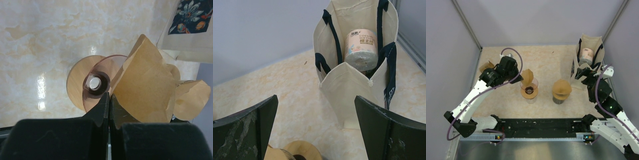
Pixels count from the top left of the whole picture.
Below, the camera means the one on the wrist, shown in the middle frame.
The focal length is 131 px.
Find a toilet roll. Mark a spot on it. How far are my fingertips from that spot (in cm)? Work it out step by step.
Where the fingertips would meet: at (316, 98), depth ≈ 14.9 cm
Toilet roll: at (362, 50), depth ≈ 38.9 cm
Ahead = object depth − fingertip depth = 38.9 − 14.9 = 24.0 cm
Right of the fingertips ≈ 13.1 cm
Down from the fingertips ≈ -11.3 cm
Straight-line distance = √(ahead² + right² + down²) = √(24.0² + 13.1² + (-11.3)²) = 29.6 cm
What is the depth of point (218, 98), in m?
0.759
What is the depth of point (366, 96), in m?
0.267
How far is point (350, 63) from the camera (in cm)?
42.6
